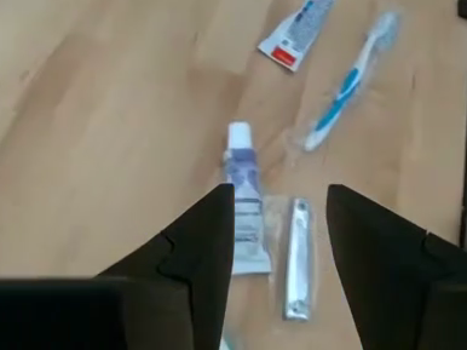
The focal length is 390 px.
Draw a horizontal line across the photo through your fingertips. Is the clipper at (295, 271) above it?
no
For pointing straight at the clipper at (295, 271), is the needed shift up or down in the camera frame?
down
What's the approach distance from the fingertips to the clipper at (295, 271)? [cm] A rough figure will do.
11 cm
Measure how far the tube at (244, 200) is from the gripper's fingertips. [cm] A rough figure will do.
15 cm
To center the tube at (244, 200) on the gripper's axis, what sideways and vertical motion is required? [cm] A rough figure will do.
left: 1 cm and down: 7 cm
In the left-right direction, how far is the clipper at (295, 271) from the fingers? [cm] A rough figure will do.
right: 2 cm
